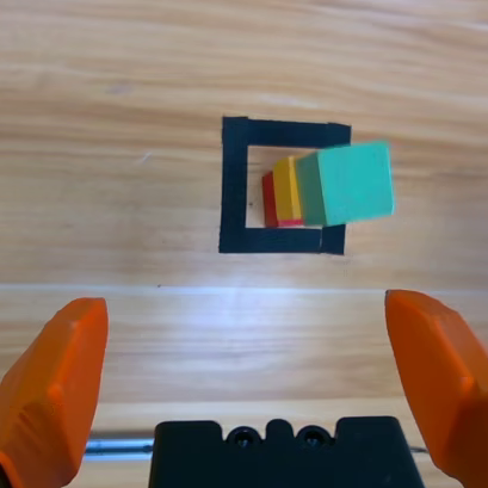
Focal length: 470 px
- width of the matte teal-green cube at <356, 173> less than 60 millimeters?
- Yes.
- Toward which side of the image, left or right, must the matte teal-green cube at <356, 173> move to be horizontally centred?
- Left.
